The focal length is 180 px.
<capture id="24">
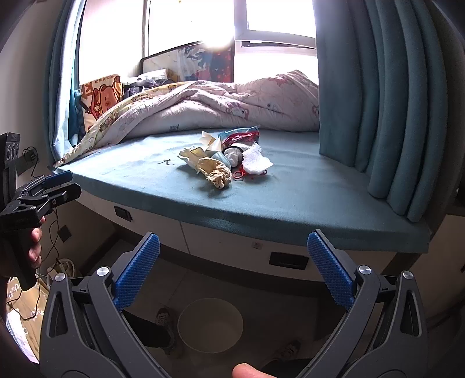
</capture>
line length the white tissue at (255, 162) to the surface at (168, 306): 914 mm
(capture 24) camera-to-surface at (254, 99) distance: 683 mm
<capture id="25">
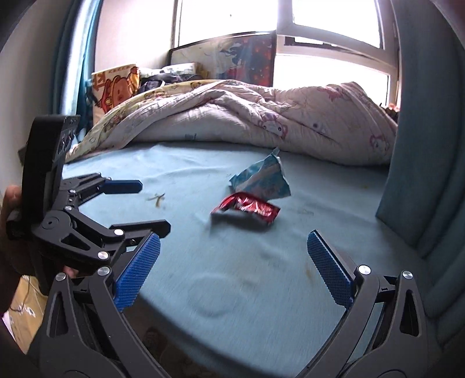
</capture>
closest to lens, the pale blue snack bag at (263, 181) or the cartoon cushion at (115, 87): The pale blue snack bag
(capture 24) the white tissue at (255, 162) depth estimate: 369 mm
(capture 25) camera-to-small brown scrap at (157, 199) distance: 324 mm
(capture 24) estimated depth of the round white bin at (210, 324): 663 mm
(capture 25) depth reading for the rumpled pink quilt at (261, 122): 555 mm
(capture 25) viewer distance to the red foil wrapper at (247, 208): 269 mm
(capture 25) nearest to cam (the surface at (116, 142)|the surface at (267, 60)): The surface at (116, 142)
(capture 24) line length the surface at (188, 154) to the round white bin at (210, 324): 789 mm
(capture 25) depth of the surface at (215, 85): 641 mm
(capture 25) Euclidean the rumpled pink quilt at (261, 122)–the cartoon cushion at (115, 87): 707 mm
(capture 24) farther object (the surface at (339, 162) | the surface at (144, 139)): The surface at (144, 139)
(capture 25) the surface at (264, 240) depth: 243 mm
